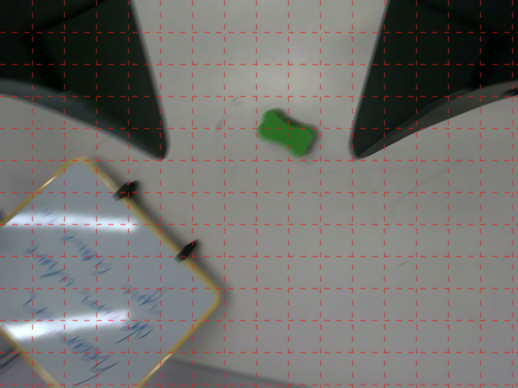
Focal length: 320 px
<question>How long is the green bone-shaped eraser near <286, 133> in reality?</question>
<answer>71 millimetres</answer>
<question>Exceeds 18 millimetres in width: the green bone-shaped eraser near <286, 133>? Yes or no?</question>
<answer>yes</answer>
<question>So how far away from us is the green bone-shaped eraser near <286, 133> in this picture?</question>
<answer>410 millimetres</answer>
